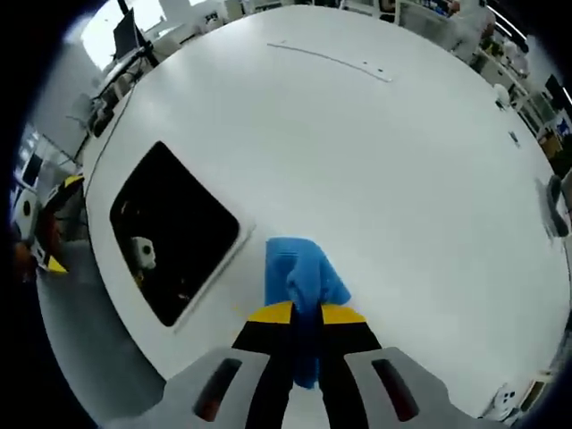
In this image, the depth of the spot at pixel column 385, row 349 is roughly 5.5 cm.
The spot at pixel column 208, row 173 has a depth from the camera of 20.2 cm.
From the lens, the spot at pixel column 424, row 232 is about 17.1 cm away.
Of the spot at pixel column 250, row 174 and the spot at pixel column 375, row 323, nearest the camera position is the spot at pixel column 375, row 323.
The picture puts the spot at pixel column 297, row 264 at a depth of 11.2 cm.
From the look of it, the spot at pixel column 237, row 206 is 18.8 cm from the camera.
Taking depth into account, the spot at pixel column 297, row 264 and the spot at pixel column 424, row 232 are 15.1 cm apart.
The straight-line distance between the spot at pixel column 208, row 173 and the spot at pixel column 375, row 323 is 24.3 cm.
